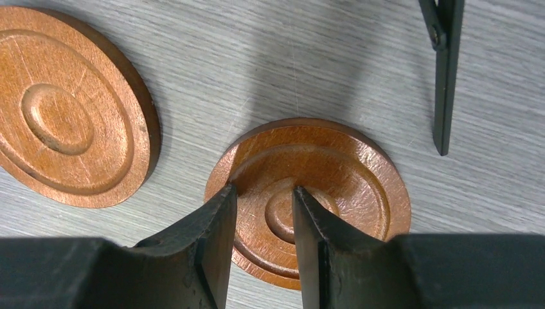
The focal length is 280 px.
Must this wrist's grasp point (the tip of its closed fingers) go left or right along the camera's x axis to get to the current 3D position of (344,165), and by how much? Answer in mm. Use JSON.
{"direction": "right", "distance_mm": 40}

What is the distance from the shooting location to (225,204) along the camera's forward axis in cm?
11.3

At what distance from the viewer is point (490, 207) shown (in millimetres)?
142

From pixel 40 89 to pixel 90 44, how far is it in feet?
0.143

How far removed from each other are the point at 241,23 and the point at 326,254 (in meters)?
0.101

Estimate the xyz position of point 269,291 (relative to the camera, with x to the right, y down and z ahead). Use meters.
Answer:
(0.000, 0.094, 0.196)

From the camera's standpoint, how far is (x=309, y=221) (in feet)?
0.307

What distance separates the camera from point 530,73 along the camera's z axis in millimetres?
112

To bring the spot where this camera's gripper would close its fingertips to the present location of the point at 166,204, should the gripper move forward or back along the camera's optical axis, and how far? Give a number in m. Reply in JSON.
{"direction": "forward", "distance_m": 0.024}

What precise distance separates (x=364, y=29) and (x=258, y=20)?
45 millimetres

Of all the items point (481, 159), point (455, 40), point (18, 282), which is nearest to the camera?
point (18, 282)

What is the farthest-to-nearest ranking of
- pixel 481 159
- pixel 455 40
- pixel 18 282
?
pixel 481 159 > pixel 455 40 > pixel 18 282

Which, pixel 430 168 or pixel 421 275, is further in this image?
pixel 430 168

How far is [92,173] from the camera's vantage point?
0.159 meters

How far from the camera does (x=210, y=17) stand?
12.0 centimetres

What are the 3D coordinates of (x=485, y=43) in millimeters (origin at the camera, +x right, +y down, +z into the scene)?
(87, -46, 110)

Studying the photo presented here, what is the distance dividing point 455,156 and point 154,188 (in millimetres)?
164

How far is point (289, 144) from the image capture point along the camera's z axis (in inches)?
5.28

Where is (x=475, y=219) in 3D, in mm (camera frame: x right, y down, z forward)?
(110, 33, 146)

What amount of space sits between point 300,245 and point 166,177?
0.307ft

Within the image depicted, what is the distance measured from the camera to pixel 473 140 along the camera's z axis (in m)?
0.128

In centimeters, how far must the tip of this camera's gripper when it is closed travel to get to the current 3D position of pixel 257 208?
1.1

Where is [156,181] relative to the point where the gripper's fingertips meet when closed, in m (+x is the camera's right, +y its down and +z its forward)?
(-0.064, -0.004, 0.017)

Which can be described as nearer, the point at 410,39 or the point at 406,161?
the point at 410,39

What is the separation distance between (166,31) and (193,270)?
108 mm

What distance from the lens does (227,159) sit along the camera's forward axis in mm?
142

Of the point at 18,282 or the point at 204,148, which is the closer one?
the point at 18,282
